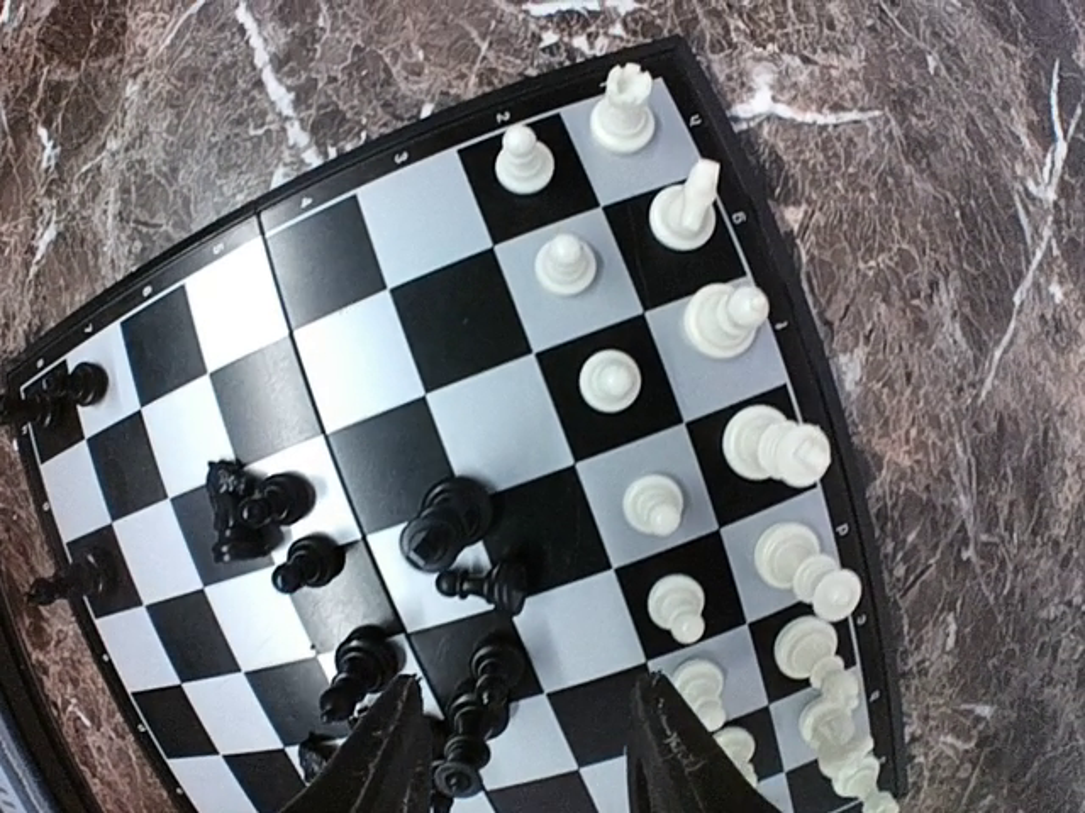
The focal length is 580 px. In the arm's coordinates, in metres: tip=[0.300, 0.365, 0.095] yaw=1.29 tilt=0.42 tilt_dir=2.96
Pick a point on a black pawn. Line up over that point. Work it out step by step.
Black pawn: pixel (314, 559)
Going straight down, the gripper lands at: (541, 587)
Offset right in the picture: about -0.064 m
Offset up in the picture: about 0.008 m
Picture right, in the arm's axes = (cos(yaw), sin(yaw)) = (cos(1.29), sin(1.29)) = (0.277, 0.961)
Picture up, in the arm's axes = (-sin(yaw), cos(yaw)) = (-0.961, 0.277)
Move = offset right * picture right + offset up * picture up = -0.064 * (0.277, 0.961) + 0.008 * (-0.961, 0.277) = (-0.025, -0.059) m
Goal = tip + move = (0.300, 0.365) + (-0.025, -0.059) = (0.275, 0.306) m
Length of the move = sqrt((-0.025)^2 + (-0.059)^2) = 0.064 m
Already lined up (within 0.02 m)? 0.064 >= 0.02, so no
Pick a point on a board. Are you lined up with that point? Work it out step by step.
Board: pixel (356, 334)
Going straight down, the gripper lands at: (541, 587)
Offset right in the picture: about -0.051 m
Offset up in the picture: about 0.072 m
Picture right, in the arm's axes = (cos(yaw), sin(yaw)) = (cos(1.29), sin(1.29)) = (0.277, 0.961)
Picture up, in the arm's axes = (-sin(yaw), cos(yaw)) = (-0.961, 0.277)
Move = offset right * picture right + offset up * picture up = -0.051 * (0.277, 0.961) + 0.072 * (-0.961, 0.277) = (-0.083, -0.029) m
Goal = tip + move = (0.300, 0.365) + (-0.083, -0.029) = (0.217, 0.336) m
Length of the move = sqrt((-0.083)^2 + (-0.029)^2) = 0.088 m
Lined up (within 0.02 m)? 0.088 >= 0.02, so no
